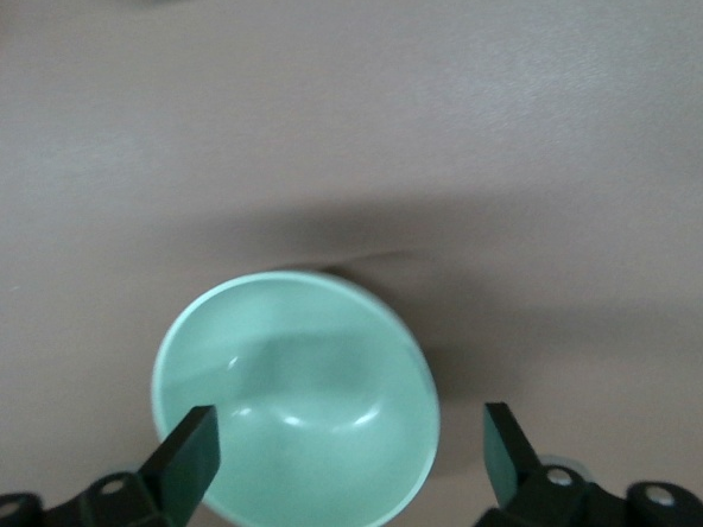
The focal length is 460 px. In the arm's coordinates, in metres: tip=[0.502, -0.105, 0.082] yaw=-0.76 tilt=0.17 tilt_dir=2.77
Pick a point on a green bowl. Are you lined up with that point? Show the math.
Green bowl: pixel (315, 378)
Going straight down, the gripper lands at: (385, 328)
Gap right in the image ≈ -0.040 m
Gap up in the image ≈ -0.033 m
Image right, in the arm's axes = (cos(yaw), sin(yaw)) = (cos(-0.76), sin(-0.76)) = (0.725, -0.689)
Image up, in the arm's axes = (-sin(yaw), cos(yaw)) = (0.689, 0.725)
Move = gap right × image right + gap up × image up = -0.040 × (0.725, -0.689) + (-0.033) × (0.689, 0.725) = (-0.052, 0.004) m
Target = tip + move = (0.502, -0.105) + (-0.052, 0.004) = (0.450, -0.101) m
Length of the move = √((-0.052)² + 0.004²) = 0.052 m
Lined up (within 0.02 m)? 0.052 ≥ 0.02, so no
